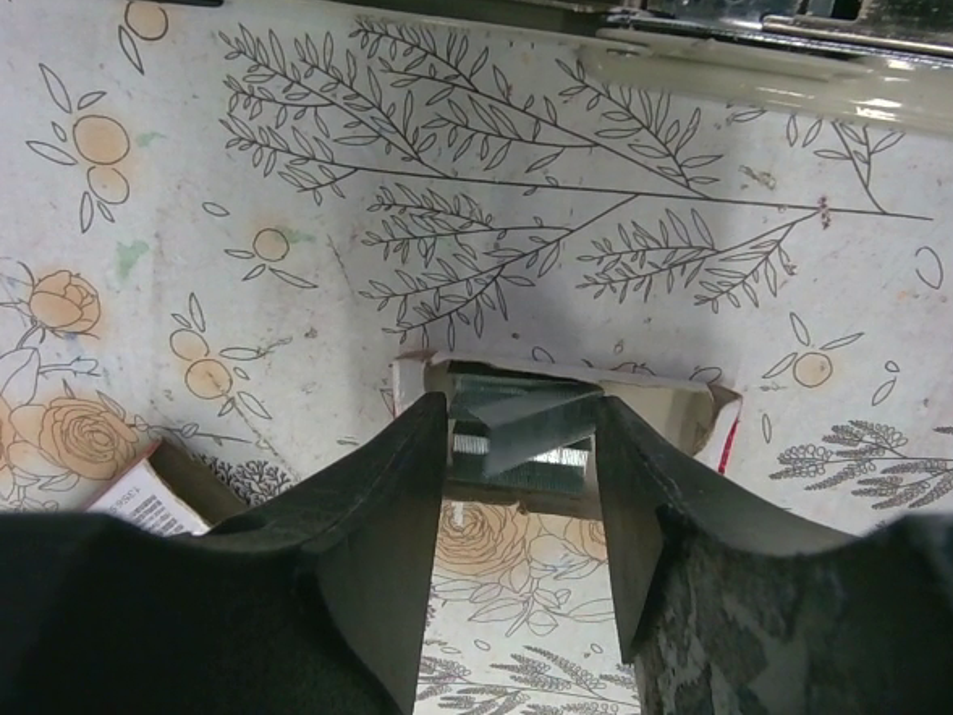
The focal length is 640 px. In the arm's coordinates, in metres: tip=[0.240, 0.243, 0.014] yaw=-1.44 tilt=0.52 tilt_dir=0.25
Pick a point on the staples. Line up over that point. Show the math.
Staples: at (521, 424)
Where the gripper would land: (520, 413)
Error right in the picture: about 0.001 m
Error up in the picture: about -0.002 m
Picture right, in the arm's axes = (cos(yaw), sin(yaw)) = (cos(-1.44), sin(-1.44)) = (0.130, -0.991)
Picture up, in the arm's axes = (-sin(yaw), cos(yaw)) = (0.991, 0.130)
Move = error right * picture right + error up * picture up = 0.001 * (0.130, -0.991) + (-0.002) * (0.991, 0.130) = (-0.002, -0.001) m
Target = tip + move = (0.240, 0.243) + (-0.002, -0.001) = (0.238, 0.242) m
Distance to move = sqrt((-0.002)^2 + (-0.001)^2) = 0.002 m
Lined up before moving (within 0.02 m)? 0.002 < 0.02, so yes
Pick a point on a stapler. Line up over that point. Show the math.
Stapler: at (728, 4)
Where the gripper would land: (520, 413)
Error right in the picture: about 0.036 m
Error up in the picture: about 0.083 m
Picture right, in the arm's axes = (cos(yaw), sin(yaw)) = (cos(-1.44), sin(-1.44)) = (0.130, -0.991)
Picture up, in the arm's axes = (-sin(yaw), cos(yaw)) = (0.991, 0.130)
Move = error right * picture right + error up * picture up = 0.036 * (0.130, -0.991) + 0.083 * (0.991, 0.130) = (0.087, -0.025) m
Target = tip + move = (0.240, 0.243) + (0.087, -0.025) = (0.327, 0.218) m
Distance to move = sqrt(0.087^2 + (-0.025)^2) = 0.091 m
Lined up before moving (within 0.02 m)? 0.091 >= 0.02, so no
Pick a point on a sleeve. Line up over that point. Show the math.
Sleeve: at (138, 497)
Where the gripper would land: (520, 413)
Error right in the picture: about -0.097 m
Error up in the picture: about -0.026 m
Picture right, in the arm's axes = (cos(yaw), sin(yaw)) = (cos(-1.44), sin(-1.44)) = (0.130, -0.991)
Picture up, in the arm's axes = (-sin(yaw), cos(yaw)) = (0.991, 0.130)
Move = error right * picture right + error up * picture up = -0.097 * (0.130, -0.991) + (-0.026) * (0.991, 0.130) = (-0.038, 0.093) m
Target = tip + move = (0.240, 0.243) + (-0.038, 0.093) = (0.202, 0.336) m
Distance to move = sqrt((-0.038)^2 + 0.093^2) = 0.100 m
Lined up before moving (within 0.02 m)? 0.100 >= 0.02, so no
